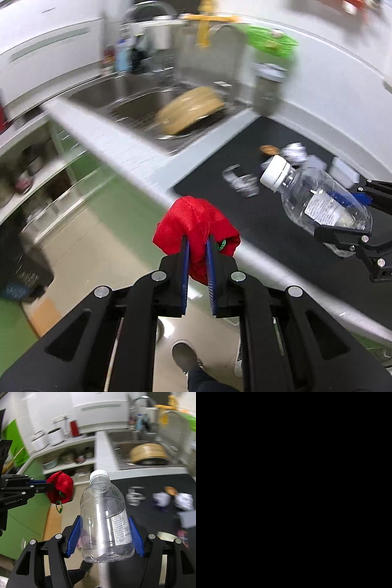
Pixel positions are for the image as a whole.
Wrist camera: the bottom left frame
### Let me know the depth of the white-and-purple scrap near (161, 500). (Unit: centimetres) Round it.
Its depth is about 21 cm.

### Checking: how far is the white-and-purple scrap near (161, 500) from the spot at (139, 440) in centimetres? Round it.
Just about 88 cm.

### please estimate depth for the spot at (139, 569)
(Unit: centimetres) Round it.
Approximately 13 cm.

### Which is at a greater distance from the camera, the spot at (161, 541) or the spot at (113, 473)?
The more distant is the spot at (113, 473).

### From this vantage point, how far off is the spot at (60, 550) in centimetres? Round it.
Somewhere near 6 cm.

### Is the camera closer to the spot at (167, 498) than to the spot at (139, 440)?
Yes

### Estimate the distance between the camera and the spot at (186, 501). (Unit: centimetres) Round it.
17 cm.

